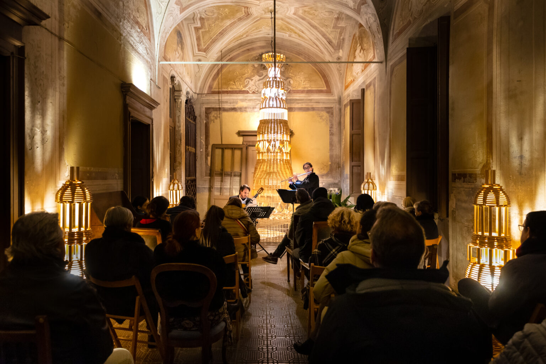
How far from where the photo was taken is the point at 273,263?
619 cm

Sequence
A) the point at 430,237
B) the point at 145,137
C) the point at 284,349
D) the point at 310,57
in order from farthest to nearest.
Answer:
the point at 310,57
the point at 145,137
the point at 430,237
the point at 284,349

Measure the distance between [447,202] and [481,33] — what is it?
2.12 m

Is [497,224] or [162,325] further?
[497,224]

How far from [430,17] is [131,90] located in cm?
479

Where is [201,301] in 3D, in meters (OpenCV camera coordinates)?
(-0.45, 0.76, 2.32)

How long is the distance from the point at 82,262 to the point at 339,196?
5.37m

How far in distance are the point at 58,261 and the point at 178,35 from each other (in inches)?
363

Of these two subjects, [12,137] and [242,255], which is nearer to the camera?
[12,137]

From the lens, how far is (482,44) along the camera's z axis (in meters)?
4.11

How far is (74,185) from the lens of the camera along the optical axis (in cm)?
391

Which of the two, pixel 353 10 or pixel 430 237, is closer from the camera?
pixel 430 237

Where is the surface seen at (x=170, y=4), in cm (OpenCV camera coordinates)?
(-210, -363, 754)

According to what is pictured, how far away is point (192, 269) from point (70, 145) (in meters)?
3.05

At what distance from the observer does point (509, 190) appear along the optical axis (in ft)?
11.8

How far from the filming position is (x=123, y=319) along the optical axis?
110 inches

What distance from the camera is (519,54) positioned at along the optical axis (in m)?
3.45

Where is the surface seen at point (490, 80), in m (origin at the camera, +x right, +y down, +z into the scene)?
(2.34, -1.09, 3.96)

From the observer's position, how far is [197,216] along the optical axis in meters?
2.58

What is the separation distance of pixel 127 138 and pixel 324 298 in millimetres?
4936

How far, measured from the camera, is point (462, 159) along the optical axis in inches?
182

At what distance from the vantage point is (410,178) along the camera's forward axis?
5.71m

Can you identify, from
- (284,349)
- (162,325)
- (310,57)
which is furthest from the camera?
(310,57)
